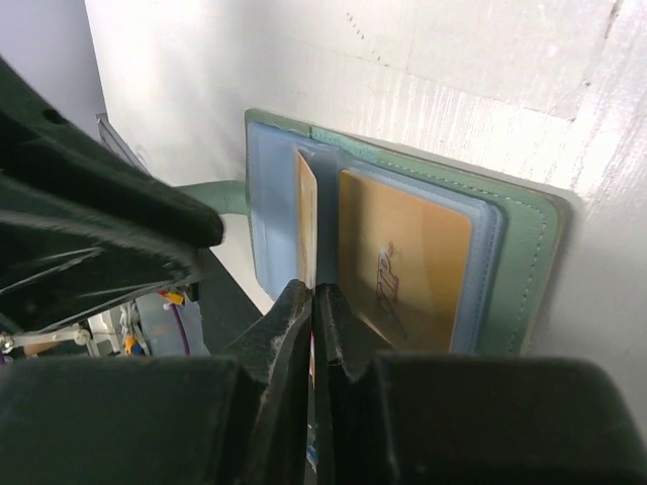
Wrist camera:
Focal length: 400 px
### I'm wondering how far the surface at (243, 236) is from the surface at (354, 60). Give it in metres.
roughly 0.150 m

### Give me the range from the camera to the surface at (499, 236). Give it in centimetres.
10.0 cm.

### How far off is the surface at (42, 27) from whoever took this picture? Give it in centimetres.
The surface at (42, 27) sits about 51.6 cm away.

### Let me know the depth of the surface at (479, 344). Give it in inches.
4.5 in or so.

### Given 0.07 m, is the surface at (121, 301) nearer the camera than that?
No.

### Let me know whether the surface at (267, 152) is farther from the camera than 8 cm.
Yes.

